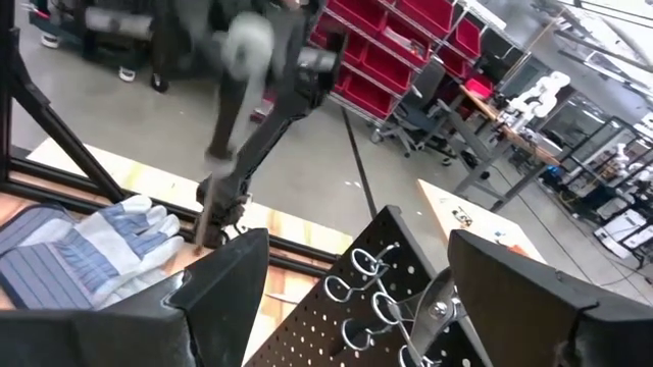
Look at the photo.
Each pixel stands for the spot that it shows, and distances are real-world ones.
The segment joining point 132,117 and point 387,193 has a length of 2.06 meters.
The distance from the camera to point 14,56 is 0.43 meters.
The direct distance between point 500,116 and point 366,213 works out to 1.60 meters.
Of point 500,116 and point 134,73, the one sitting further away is point 500,116.
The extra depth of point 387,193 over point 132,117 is 1.02 meters.
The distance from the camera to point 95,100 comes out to 1.92 meters.
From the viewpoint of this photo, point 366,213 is 2.58 meters away.
